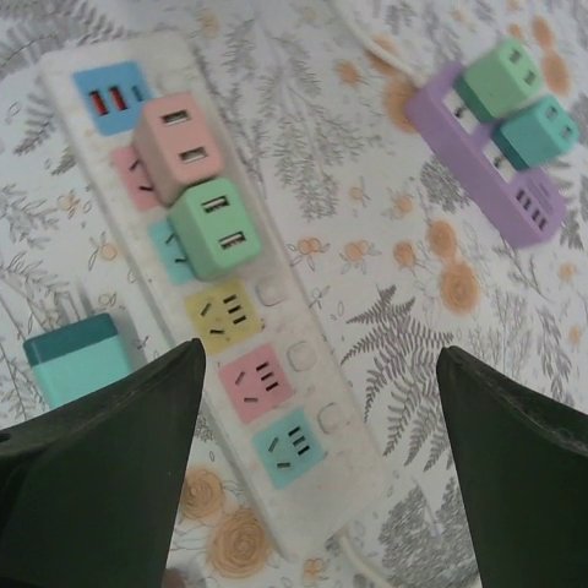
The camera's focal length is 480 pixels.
If the arm on the image's right takes whichever of the two is further right, which does it take, the white power strip or the teal plug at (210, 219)? Format: JSON
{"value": "the white power strip"}
The arm must reach the white power strip, starting from the teal plug; which direction across the image is that, right or left? Format: JSON
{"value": "right"}
Does a band rising from the image's bottom edge touch the teal plug before it touches the white power strip? Format: JSON
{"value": "no"}
If the picture were mirrored top-to-bottom, would the teal plug then sit nearer the bottom edge than the white power strip? Format: JSON
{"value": "yes"}
